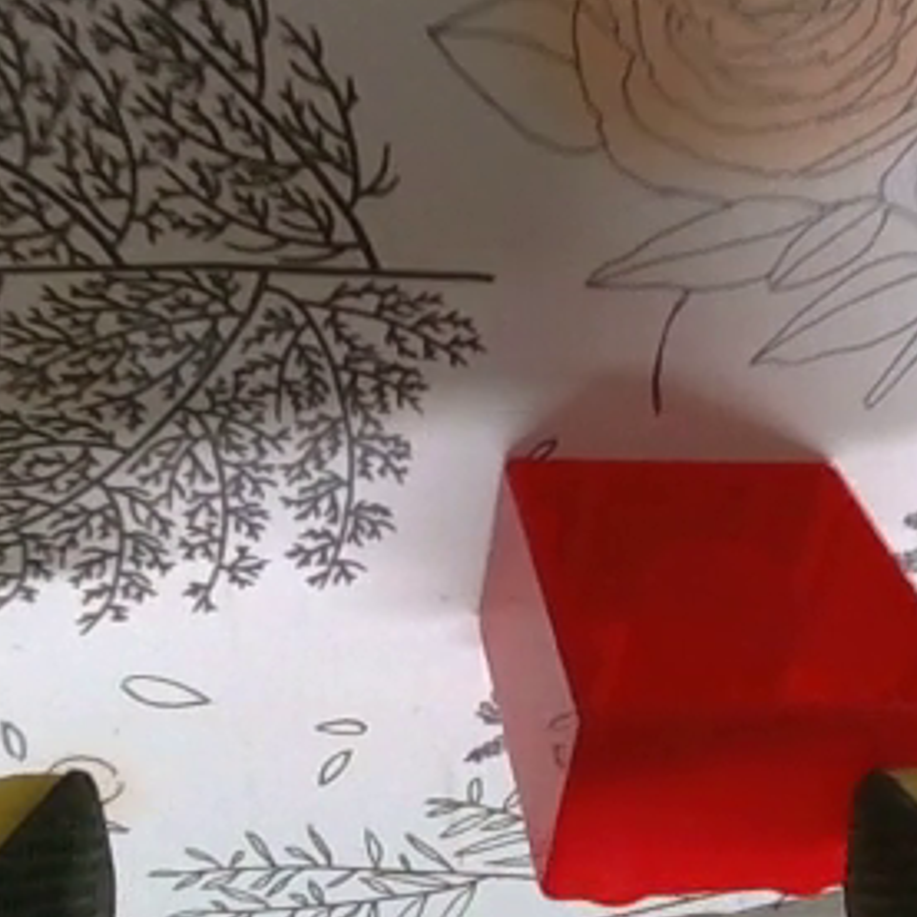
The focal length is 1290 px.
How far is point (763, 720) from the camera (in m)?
0.094
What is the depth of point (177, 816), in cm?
13.1
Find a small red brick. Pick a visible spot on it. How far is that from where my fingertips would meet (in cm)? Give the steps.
Where the fingertips would meet: at (486, 831), depth ~ 9.4 cm
Small red brick: at (716, 673), depth ~ 9.6 cm
Ahead = object depth - fingertip depth = 9.6 - 9.4 = 0.2 cm
Right of the fingertips ~ 1.7 cm
Down from the fingertips ~ -1.1 cm
Straight-line distance = sqrt(ahead**2 + right**2 + down**2) = sqrt(0.2**2 + 1.7**2 + (-1.1)**2) = 2.0 cm
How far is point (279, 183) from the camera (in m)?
0.098
